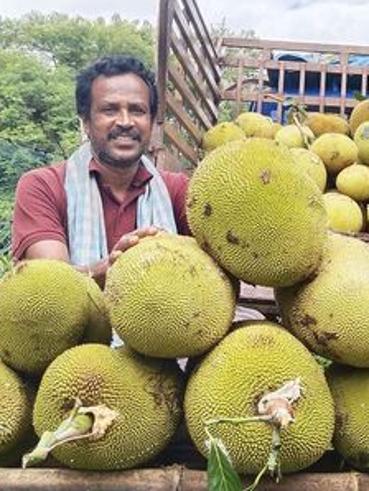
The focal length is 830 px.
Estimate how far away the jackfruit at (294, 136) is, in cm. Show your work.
Opposite edges: (274, 137), (315, 138)
Real size: about 21.2 cm
Size in pixels = sqrt((315 - 274)^2 + (138 - 137)^2) = 41 px
Distance = focal length * real size / size in pixels = 830 * 21.2 / 41 = 429.2 cm
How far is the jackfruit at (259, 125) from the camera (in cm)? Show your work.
Opposite edges: (234, 121), (280, 126)
Real size: about 25.4 cm
Size in pixels = sqrt((280 - 234)^2 + (126 - 121)^2) = 46 px
Distance = focal length * real size / size in pixels = 830 * 25.4 / 46 = 458.3 cm
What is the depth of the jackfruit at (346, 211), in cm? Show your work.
Opposite edges: (343, 194), (343, 234)
Real size: about 18.3 cm
Size in pixels = 234 - 194 = 40 px
Distance = focal length * real size / size in pixels = 830 * 18.3 / 40 = 379.7 cm
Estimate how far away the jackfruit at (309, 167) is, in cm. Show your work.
Opposite edges: (291, 147), (325, 189)
Real size: about 25.8 cm
Size in pixels = sqrt((325 - 291)^2 + (189 - 147)^2) = 54 px
Distance = focal length * real size / size in pixels = 830 * 25.8 / 54 = 396.6 cm
